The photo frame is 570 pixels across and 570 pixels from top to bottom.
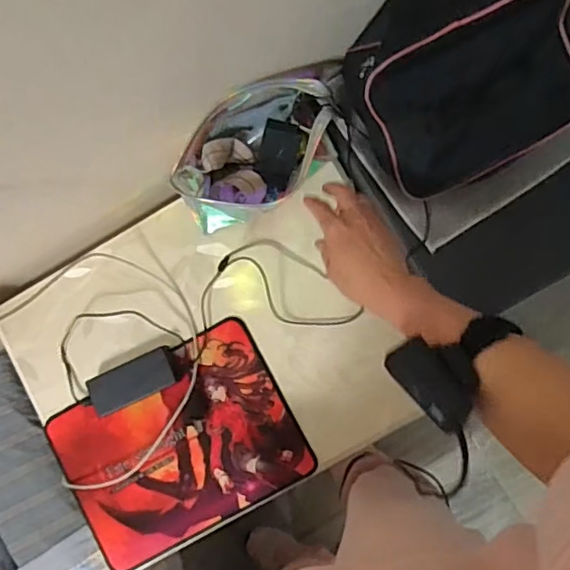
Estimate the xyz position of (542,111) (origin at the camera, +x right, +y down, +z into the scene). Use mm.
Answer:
(282, -190, 639)

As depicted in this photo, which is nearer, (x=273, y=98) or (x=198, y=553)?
(x=273, y=98)

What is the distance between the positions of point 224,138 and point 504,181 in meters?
0.35

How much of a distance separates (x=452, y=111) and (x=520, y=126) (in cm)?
8.5

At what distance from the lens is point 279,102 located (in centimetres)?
73.8

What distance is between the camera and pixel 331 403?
0.76 metres

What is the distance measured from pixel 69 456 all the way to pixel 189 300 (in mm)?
271

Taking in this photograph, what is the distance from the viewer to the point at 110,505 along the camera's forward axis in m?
0.77

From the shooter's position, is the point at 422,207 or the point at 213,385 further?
the point at 213,385

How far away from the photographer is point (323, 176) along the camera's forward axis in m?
0.77

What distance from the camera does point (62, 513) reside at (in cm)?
81.8

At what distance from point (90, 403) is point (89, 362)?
57mm

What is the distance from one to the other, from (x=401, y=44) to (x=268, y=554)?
1071 millimetres

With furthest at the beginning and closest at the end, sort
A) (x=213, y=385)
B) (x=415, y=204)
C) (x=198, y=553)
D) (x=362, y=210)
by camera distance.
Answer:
(x=198, y=553) > (x=213, y=385) > (x=415, y=204) > (x=362, y=210)

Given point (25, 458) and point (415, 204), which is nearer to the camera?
point (415, 204)

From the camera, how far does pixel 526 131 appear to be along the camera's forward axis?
650 mm

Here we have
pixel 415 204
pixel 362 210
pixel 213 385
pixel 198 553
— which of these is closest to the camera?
pixel 362 210

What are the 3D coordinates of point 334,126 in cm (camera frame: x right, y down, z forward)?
(6.3, -20.2, 73.4)

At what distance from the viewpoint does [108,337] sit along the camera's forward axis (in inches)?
31.50

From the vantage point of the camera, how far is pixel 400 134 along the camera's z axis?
631 millimetres

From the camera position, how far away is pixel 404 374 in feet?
1.41

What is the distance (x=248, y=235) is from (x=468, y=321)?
0.41 meters

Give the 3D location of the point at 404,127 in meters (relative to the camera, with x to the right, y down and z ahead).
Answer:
(0.129, -0.171, 0.627)
